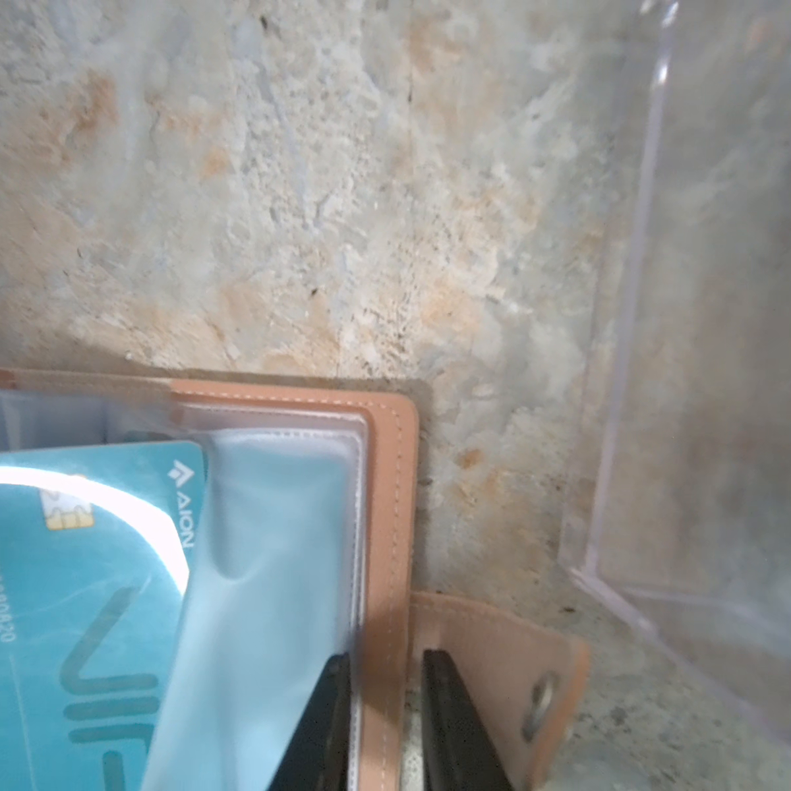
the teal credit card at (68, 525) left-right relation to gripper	left
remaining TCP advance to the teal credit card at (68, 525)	11 mm
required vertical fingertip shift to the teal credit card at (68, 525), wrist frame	27 mm up
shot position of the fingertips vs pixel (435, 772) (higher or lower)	higher
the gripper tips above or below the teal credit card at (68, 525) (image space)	below
